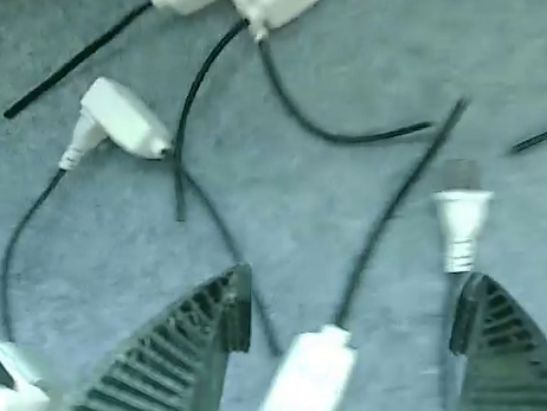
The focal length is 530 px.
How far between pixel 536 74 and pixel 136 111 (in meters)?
0.209

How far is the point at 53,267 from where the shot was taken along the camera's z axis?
1.114 feet

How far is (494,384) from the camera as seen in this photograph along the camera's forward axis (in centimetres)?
9.2

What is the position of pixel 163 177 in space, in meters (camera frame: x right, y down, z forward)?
(-0.065, -0.017, 0.320)

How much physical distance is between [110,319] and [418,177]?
19.6 centimetres

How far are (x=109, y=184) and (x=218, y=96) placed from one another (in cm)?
8.7

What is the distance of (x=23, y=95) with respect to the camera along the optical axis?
0.358 meters

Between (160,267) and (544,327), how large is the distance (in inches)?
8.07

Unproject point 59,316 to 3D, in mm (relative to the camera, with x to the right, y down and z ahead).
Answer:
(-130, 68, 334)

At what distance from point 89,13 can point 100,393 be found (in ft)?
1.026

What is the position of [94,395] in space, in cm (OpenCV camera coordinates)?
(-2.9, 3.1, 8.9)

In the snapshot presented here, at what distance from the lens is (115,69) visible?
33.8 centimetres

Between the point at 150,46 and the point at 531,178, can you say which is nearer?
the point at 531,178

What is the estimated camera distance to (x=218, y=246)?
1.000 ft

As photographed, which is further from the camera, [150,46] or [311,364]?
[150,46]

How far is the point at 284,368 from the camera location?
0.879ft

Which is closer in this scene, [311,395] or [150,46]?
[311,395]

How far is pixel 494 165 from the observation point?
0.261m

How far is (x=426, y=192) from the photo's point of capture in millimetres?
270

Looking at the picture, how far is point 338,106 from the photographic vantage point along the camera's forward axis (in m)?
0.290

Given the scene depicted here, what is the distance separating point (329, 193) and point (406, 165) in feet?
0.142
